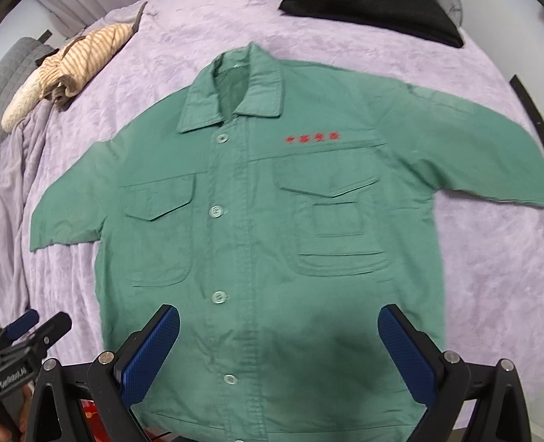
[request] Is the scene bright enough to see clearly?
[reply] Yes, the scene is brightly and fairly evenly lit.
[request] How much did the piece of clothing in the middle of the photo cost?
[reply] Can't tell from the photo.
[request] Can you tell me which is farther away, the surface at [185, 52] or the surface at [419, 206]?
[reply] Probably the surface at [185, 52].
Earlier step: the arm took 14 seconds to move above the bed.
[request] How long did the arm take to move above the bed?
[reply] It took 14 seconds.
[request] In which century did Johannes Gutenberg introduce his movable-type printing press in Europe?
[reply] Gutenberg introduced his printing press in the 15th century.
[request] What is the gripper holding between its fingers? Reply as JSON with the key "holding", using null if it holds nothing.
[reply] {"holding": null}
[request] Guess how far the green jacket at pixel [268, 246] is from the lens.
[reply] It's 27.1 cm away.
